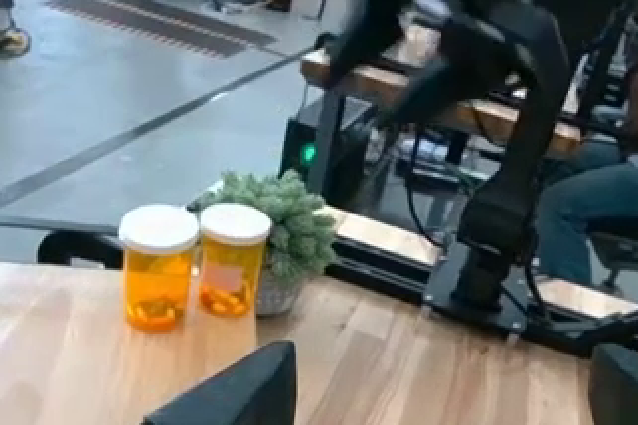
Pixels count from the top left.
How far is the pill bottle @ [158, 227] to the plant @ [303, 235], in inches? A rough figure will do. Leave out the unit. 10
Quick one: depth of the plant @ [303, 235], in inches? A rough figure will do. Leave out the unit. 25
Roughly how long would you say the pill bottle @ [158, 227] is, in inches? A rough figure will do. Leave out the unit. 3
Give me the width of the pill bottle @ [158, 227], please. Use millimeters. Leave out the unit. 40
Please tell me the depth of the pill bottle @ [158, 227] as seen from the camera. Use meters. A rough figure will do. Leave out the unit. 0.40
